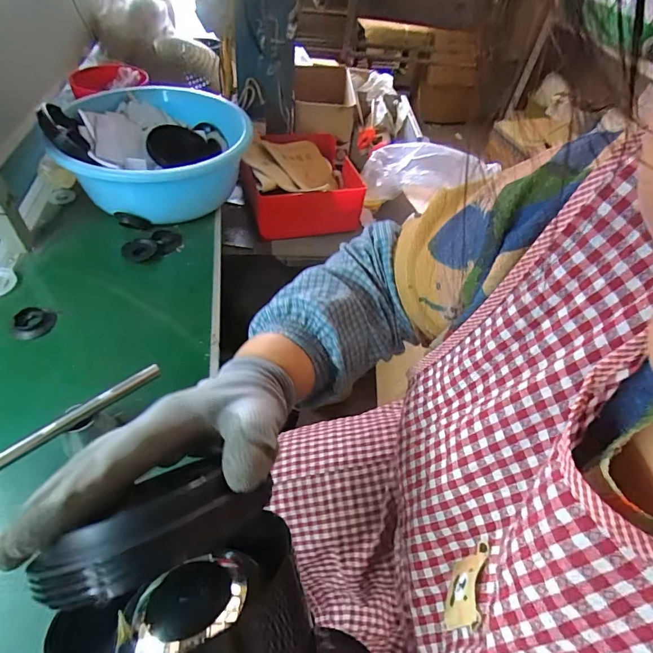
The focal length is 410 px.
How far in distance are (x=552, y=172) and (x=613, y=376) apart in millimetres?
125

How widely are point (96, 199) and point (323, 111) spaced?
2.026ft

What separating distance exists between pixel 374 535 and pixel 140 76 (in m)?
1.155

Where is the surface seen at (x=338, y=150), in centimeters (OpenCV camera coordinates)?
(3.4, -51.8, 120.8)

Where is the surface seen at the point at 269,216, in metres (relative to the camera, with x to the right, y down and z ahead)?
(-0.129, -0.246, 0.923)

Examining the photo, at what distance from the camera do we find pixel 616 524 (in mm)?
154

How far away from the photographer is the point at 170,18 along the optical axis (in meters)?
1.233

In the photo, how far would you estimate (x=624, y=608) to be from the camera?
0.500ft

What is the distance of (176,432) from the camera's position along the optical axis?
0.226 meters

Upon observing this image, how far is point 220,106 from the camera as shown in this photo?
886 mm

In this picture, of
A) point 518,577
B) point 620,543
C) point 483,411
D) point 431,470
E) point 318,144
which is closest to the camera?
point 620,543

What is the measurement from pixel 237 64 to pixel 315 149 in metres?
0.271

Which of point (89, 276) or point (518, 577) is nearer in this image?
point (518, 577)

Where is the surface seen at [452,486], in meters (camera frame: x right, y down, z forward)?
(0.078, 0.099, 0.254)

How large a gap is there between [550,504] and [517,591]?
4.3 centimetres

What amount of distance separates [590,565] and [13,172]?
1370mm

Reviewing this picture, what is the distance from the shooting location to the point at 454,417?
0.905 ft

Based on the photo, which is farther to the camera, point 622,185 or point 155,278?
point 155,278

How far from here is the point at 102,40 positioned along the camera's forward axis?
45.18 inches

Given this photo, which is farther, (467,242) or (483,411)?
(467,242)

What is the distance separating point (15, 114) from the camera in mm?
1381

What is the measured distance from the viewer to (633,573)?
0.153 metres

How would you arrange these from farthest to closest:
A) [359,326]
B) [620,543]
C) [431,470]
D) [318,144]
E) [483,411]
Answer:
[318,144] → [359,326] → [431,470] → [483,411] → [620,543]
